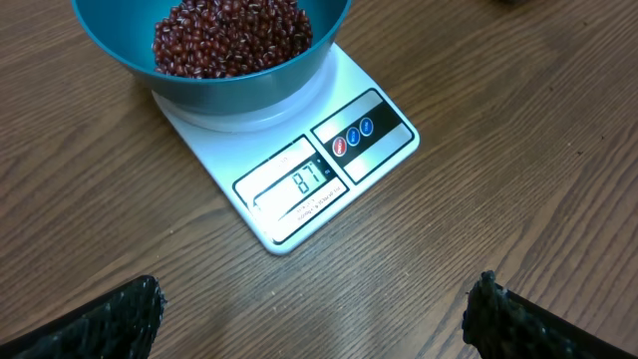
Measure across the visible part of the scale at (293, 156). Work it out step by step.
Actual span ≈ 14.9 cm
Edge pixels: (214, 178), (359, 68)
Span in the image = √((359 - 214)² + (178 - 68)²) = 182 px
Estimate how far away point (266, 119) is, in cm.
23.6
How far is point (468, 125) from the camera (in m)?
0.29
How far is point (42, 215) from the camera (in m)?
0.23
